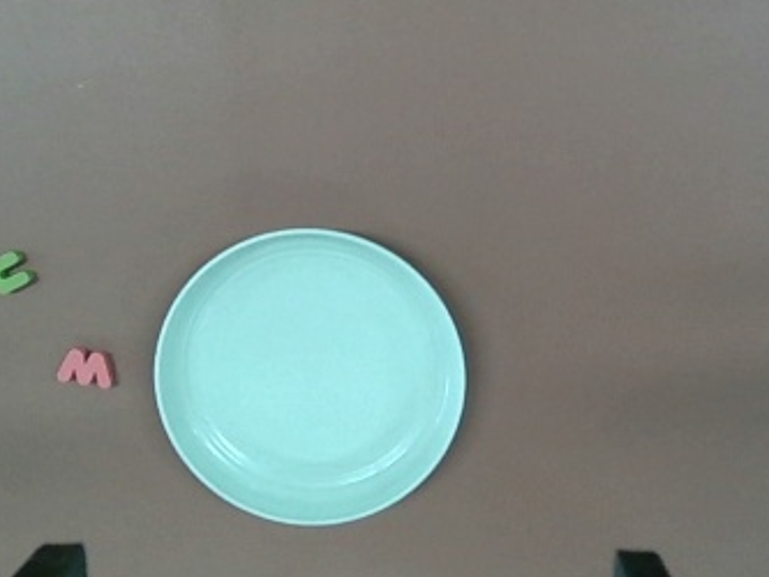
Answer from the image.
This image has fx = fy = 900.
What would you say the width of the blue plate seen at (310, 375) is, in cm? Digits only. 19.9
how far away is the blue plate seen at (310, 375) from the camera in this shot
Measure in cm. Digits only. 59.0
